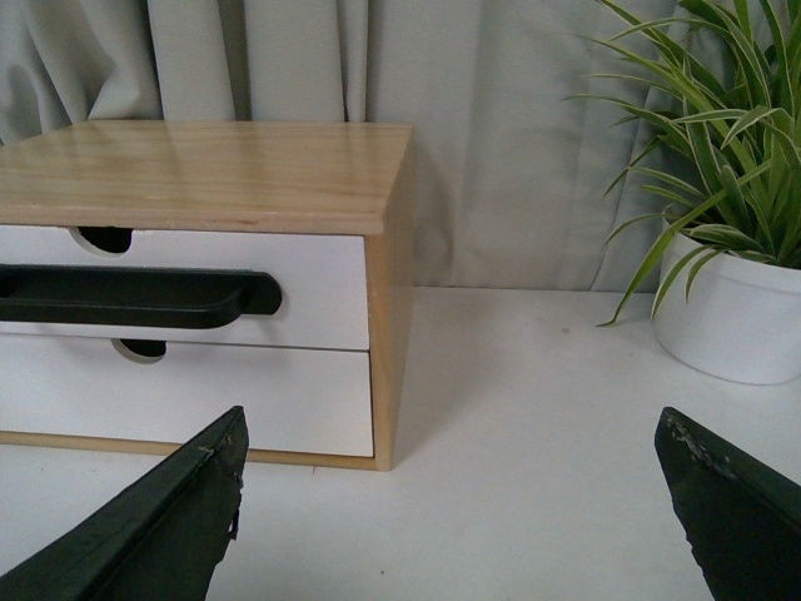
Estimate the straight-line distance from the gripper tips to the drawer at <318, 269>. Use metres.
0.205

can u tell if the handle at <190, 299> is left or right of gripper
left

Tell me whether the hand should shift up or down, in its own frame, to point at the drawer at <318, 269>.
down

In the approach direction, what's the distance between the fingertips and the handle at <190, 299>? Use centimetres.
17.3

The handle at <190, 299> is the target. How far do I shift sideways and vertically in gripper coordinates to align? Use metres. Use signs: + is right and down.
-0.130, 0.070

